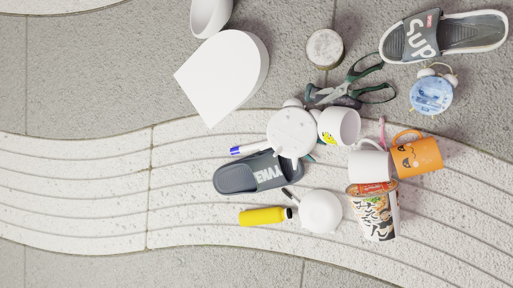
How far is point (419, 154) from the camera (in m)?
0.820
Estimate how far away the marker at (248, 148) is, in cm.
100.1
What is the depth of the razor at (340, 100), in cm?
91.0
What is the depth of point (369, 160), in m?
0.842
